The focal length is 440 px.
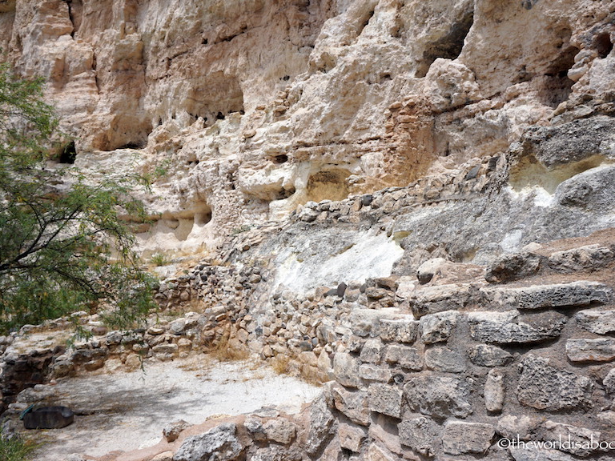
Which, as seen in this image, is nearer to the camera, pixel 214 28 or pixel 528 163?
pixel 528 163

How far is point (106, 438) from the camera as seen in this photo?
169 inches

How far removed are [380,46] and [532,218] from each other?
348 inches

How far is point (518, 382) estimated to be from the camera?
6.27ft

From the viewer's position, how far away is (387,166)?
10320 mm

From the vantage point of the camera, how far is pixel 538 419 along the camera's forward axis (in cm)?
183

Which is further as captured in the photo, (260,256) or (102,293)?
(260,256)

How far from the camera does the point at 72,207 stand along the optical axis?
5.20 metres

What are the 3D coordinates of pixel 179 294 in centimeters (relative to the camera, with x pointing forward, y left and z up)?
(963, 279, -139)

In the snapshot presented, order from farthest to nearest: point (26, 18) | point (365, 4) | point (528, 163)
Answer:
point (26, 18) > point (365, 4) > point (528, 163)

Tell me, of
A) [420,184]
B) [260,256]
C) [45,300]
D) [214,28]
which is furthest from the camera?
[214,28]

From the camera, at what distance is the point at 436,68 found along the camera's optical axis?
34.3ft

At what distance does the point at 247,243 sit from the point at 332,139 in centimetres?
429

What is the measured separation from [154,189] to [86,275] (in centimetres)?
1260

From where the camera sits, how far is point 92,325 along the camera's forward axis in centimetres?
802

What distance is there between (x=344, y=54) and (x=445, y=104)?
3393 mm

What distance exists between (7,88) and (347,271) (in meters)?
4.80

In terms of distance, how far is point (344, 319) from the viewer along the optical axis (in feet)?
17.2

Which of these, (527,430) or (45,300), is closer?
(527,430)

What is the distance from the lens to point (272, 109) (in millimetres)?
14040

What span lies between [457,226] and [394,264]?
35.0 inches

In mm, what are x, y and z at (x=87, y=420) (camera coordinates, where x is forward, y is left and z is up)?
(4825, 2426, -2098)

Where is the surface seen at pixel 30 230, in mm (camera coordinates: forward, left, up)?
(5036, 3201, 5)
